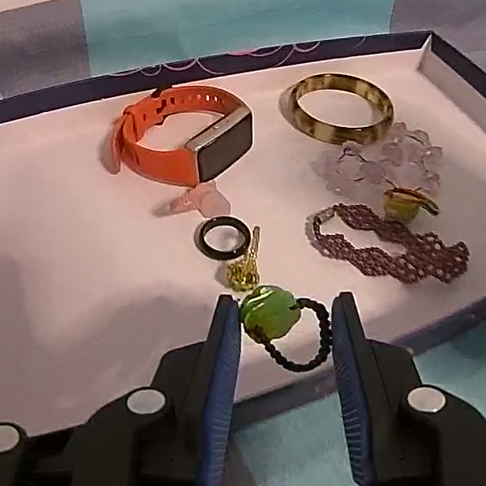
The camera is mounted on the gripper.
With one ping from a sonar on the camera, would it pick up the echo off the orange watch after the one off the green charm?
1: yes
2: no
1: yes
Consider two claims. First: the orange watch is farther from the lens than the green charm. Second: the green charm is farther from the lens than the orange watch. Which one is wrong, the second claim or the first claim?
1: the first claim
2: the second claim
2: the second claim
